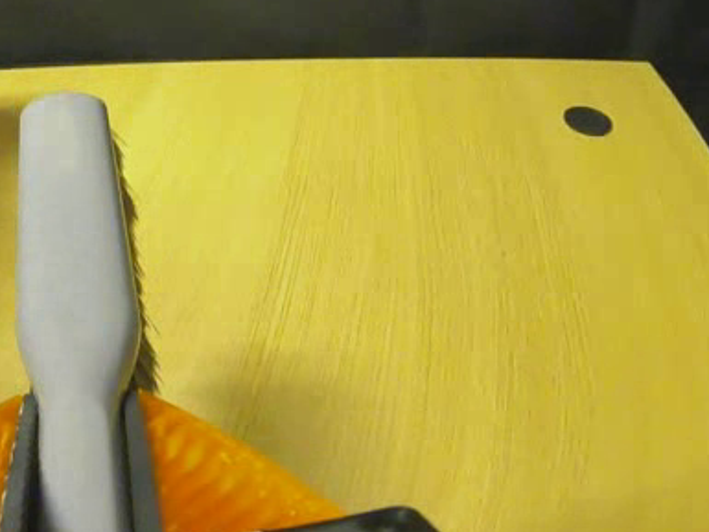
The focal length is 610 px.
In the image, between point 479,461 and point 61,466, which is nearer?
point 61,466

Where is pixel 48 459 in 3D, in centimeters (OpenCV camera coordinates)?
(-5.9, 5.0, 10.9)

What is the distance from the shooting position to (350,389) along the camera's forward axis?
436 millimetres

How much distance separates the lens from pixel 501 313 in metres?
0.50

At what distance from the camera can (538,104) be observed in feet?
2.53

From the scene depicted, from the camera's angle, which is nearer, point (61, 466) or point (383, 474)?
point (61, 466)

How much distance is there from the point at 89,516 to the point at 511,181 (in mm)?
597

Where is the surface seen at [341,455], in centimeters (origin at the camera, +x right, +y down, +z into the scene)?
(0.3, 14.6, 39.4)

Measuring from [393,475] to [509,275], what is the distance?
0.23 meters

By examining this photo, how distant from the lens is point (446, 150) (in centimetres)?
67.8

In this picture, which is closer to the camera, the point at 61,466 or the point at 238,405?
the point at 61,466

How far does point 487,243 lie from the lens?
22.07 inches

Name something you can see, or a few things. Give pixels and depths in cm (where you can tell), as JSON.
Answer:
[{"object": "grey broom", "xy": [74, 260]}, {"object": "yellow wooden table", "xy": [406, 278], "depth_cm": 52.4}]

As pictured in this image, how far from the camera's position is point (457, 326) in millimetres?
486

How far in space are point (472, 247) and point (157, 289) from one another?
0.29 meters

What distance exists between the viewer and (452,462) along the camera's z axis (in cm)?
39.4

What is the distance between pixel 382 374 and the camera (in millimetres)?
447

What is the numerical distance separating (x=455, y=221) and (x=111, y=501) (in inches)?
20.06
